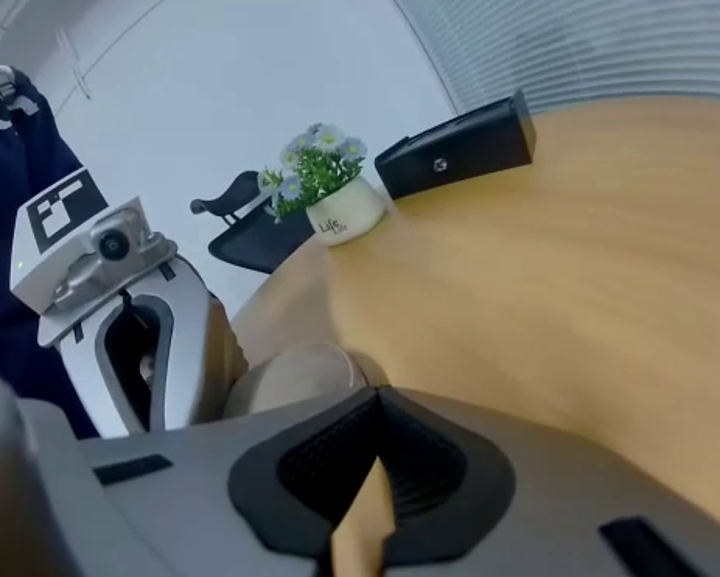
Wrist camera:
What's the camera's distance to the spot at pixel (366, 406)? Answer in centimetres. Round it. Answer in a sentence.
The distance from the camera to the spot at pixel (366, 406) is 10 centimetres.

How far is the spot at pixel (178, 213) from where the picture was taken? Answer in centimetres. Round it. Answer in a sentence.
In this image, the depth of the spot at pixel (178, 213) is roughly 93 centimetres.

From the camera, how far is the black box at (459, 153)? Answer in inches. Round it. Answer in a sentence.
The black box at (459, 153) appears at a camera distance of 11 inches.

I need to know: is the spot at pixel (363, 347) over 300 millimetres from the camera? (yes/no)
No

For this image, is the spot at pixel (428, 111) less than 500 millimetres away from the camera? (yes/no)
No

